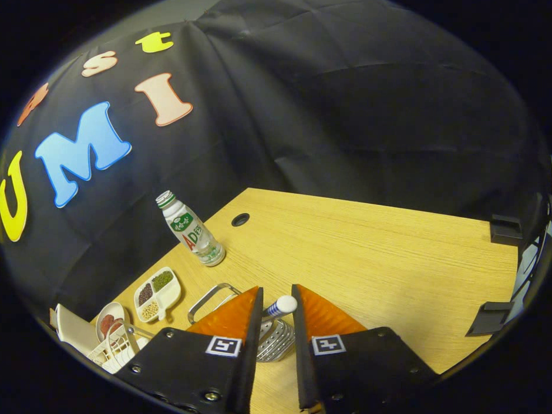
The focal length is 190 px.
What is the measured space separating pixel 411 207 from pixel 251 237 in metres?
0.595

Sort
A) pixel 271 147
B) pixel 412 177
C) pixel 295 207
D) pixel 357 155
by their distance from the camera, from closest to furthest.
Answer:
pixel 295 207, pixel 412 177, pixel 357 155, pixel 271 147

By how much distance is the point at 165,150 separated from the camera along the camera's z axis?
60.9 cm

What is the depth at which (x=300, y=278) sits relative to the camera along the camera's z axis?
27.1 centimetres

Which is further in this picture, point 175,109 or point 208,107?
point 208,107

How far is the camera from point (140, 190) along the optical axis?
1.816 feet

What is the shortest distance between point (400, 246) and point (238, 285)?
0.275 m

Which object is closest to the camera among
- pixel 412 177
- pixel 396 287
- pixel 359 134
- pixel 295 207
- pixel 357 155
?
pixel 396 287

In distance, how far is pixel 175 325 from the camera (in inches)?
9.96

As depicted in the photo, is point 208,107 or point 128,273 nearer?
point 128,273

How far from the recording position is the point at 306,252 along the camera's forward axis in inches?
12.43

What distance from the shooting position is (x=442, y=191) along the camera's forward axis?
453mm

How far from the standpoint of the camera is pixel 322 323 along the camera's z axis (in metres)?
0.083

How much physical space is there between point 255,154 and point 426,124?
726 millimetres

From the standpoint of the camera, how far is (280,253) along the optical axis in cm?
34.0

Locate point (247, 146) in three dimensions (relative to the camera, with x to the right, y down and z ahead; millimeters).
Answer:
(-133, -323, 848)

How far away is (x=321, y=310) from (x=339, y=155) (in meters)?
0.706

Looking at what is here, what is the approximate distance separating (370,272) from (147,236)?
681 mm

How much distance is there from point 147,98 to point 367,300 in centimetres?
94.1

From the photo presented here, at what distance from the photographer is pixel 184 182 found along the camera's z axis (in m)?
0.674

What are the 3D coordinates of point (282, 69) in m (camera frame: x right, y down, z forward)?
(0.020, -0.611, 0.558)

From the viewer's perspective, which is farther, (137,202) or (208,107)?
(208,107)

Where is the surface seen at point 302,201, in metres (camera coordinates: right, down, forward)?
(0.066, -0.017, 0.484)
